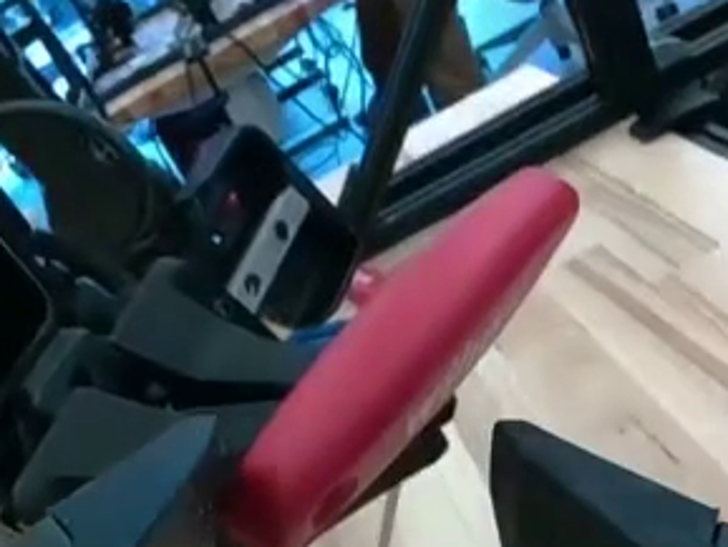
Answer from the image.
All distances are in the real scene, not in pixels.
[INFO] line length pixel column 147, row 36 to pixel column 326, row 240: 223.3 centimeters
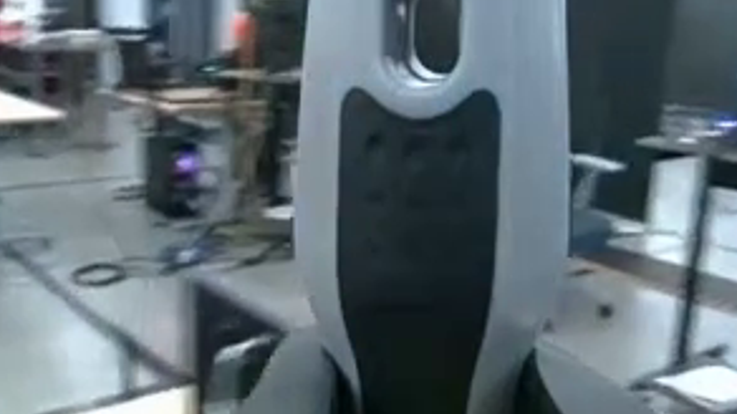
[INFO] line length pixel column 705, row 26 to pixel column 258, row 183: 236.3 centimeters
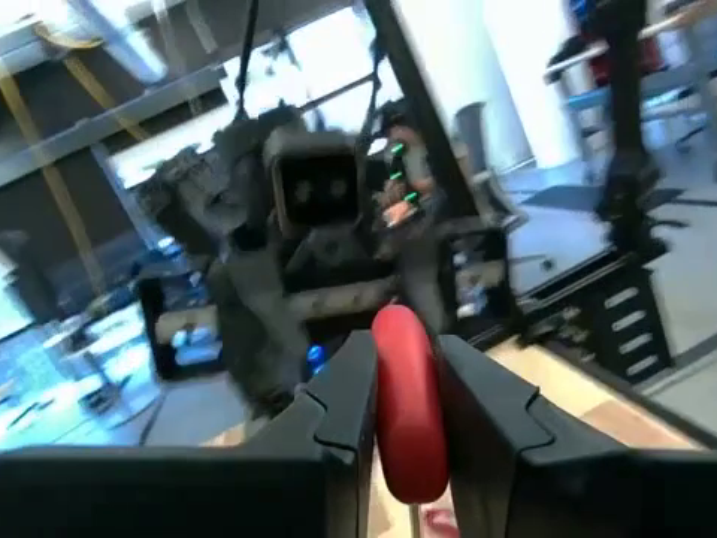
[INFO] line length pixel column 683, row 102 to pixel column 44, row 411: 539.9 centimeters
